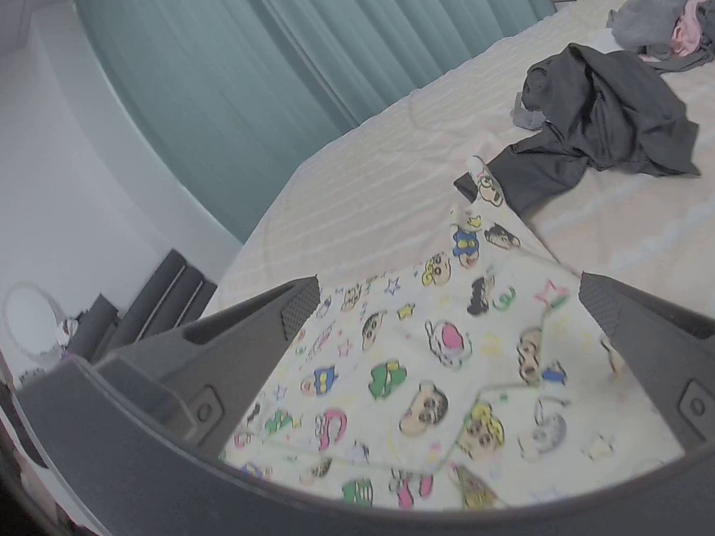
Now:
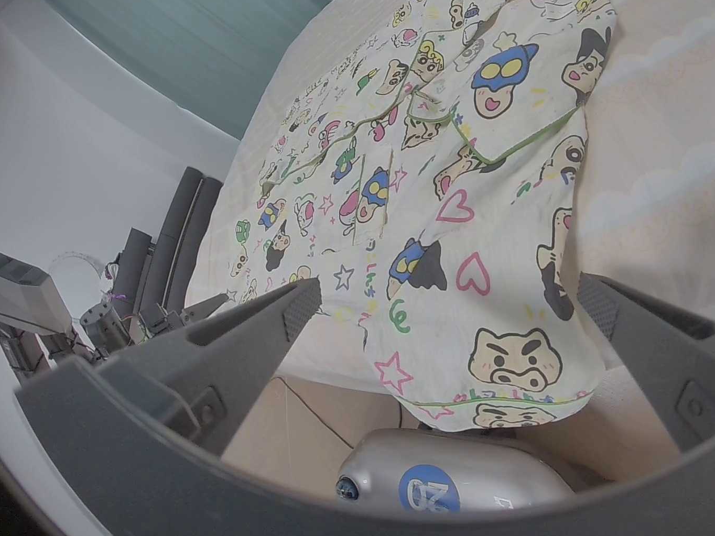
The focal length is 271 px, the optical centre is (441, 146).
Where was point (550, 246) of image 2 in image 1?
out of view
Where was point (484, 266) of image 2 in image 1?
out of view
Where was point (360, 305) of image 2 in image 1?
out of view
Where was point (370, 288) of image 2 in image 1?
out of view
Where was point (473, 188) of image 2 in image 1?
out of view
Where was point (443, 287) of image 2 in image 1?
out of view
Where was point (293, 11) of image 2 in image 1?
[313, 127]
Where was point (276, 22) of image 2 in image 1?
[293, 133]
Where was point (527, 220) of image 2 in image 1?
out of view
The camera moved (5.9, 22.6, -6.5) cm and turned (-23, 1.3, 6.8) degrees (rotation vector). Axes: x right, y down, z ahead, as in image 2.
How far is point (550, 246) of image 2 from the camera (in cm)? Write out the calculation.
In image 1: out of view, so can't triangulate
Depth by eye ≈ 12.3 cm
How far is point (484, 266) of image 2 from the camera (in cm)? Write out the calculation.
In image 1: out of view, so can't triangulate
Depth by eye ≈ 14.3 cm
